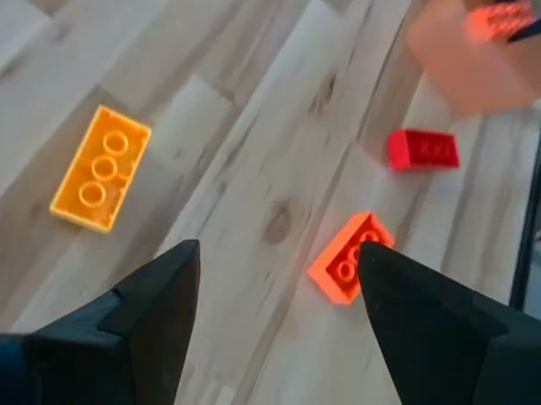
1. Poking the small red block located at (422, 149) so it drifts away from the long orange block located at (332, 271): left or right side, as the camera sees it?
left
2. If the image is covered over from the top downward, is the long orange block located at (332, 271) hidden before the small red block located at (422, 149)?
no
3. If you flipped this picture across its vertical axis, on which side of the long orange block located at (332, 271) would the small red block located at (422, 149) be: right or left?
left
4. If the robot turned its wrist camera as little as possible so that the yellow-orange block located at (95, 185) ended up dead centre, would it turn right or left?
left
